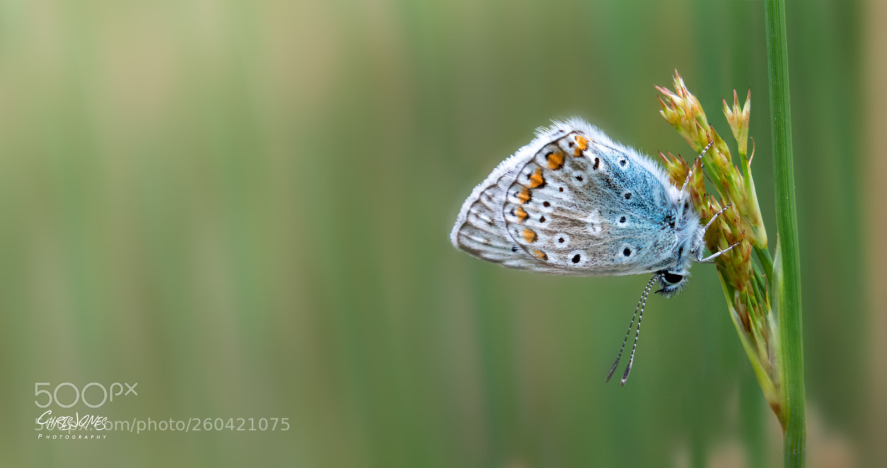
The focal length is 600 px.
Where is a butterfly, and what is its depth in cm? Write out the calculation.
Location: (585, 215)
Edge pixels: (474, 191), (732, 247)
Apparent span = √((732 − 474)² + (247 − 191)²) = 264 px
Real span ≈ 1.7 cm
Distance = focal length × real span / apparent span = 600 × 1.7 / 264 = 3.9 cm
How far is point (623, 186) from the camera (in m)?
0.038
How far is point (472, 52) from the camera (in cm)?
5.3
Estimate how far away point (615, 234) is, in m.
0.038
